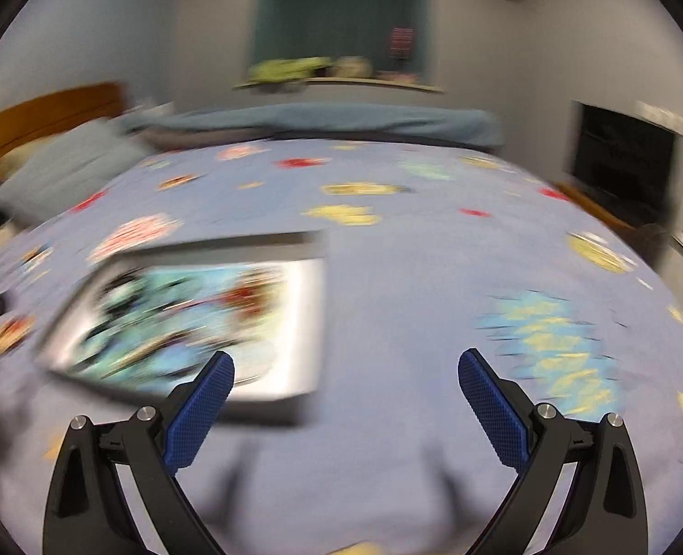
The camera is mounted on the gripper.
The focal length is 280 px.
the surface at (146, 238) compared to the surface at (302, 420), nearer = The surface at (302, 420).
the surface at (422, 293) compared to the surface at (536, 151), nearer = The surface at (422, 293).
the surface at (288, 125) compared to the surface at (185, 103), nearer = The surface at (288, 125).
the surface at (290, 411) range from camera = 146 mm.
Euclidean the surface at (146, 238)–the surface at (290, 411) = 393 mm.
